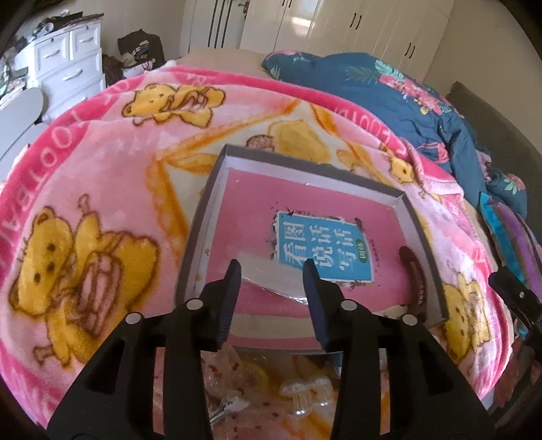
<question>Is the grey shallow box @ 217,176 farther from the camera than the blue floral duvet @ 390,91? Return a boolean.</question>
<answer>False</answer>
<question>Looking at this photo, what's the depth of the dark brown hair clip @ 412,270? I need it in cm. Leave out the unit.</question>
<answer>22.6</answer>
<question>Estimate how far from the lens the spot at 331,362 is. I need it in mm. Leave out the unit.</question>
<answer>144</answer>
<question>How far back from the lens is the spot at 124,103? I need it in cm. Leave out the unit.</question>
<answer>29.3</answer>
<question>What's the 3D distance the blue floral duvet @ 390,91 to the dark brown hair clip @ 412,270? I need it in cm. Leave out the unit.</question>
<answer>49.7</answer>
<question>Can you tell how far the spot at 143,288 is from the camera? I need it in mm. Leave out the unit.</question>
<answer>159</answer>
